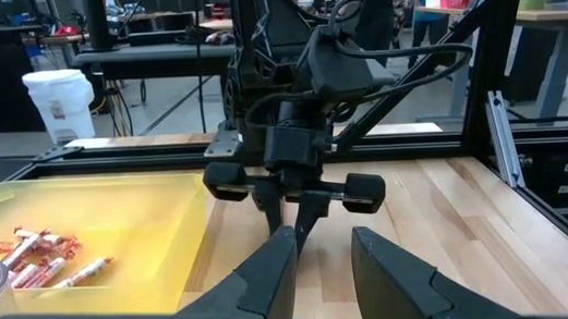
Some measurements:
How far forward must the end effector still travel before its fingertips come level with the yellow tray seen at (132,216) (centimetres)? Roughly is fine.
31 centimetres

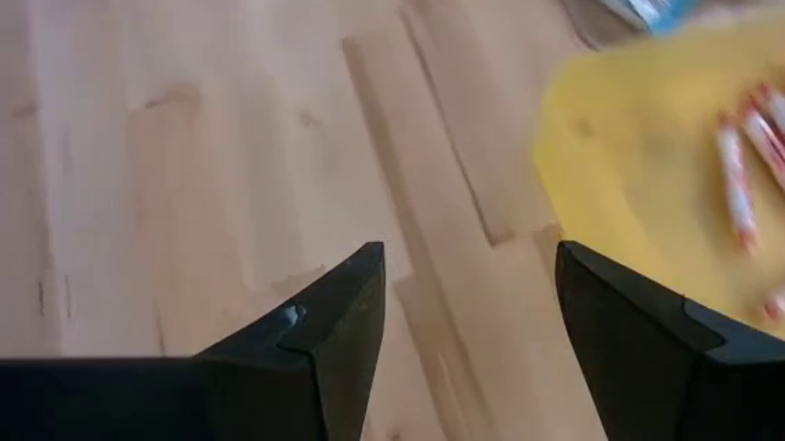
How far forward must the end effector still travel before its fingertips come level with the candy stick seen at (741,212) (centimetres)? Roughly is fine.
14 centimetres

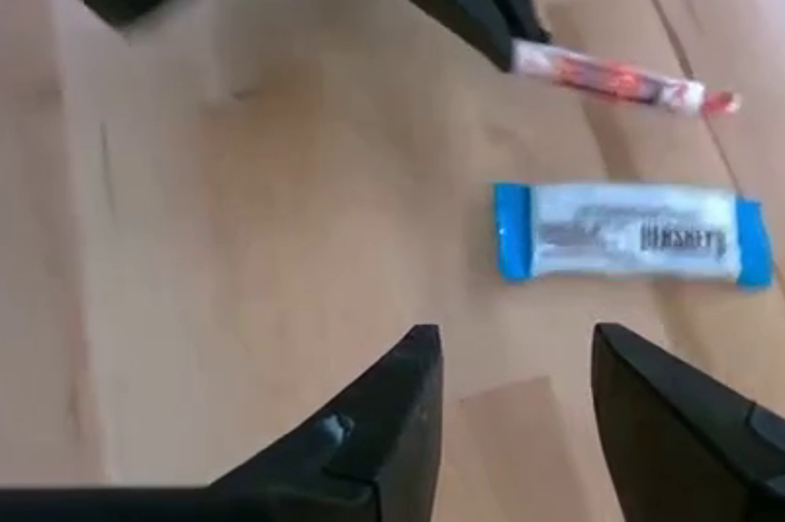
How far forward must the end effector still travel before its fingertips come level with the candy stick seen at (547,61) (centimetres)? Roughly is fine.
11 centimetres

